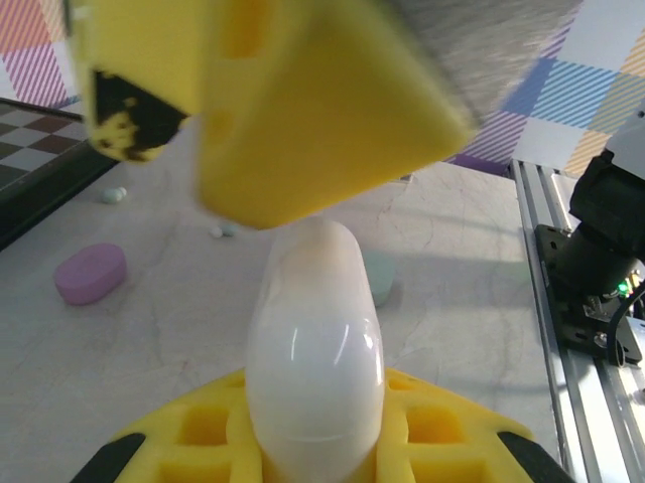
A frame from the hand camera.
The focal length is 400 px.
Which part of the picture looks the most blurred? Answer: The yellow gripper part at the top
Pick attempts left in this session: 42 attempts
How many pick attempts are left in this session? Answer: There are 42 attempts left in this session.
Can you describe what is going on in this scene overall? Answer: A yellow gripper is positioned around a glossy white rounded object above a pale marble-patterned surface. A pink rounded object and a few small pale items lie nearby, with a checkered board on the left. Black equipment sits on a metal rail on the right, and the background has a colourful patchwork pattern.
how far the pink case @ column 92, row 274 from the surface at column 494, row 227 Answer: That's roughly 17.7 in.
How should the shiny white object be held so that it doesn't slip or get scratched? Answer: Grip it gently but securely on both sides, since its smooth, rounded surface could slip.
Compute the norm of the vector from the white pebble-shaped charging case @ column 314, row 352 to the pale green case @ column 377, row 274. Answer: approx 12.4 in
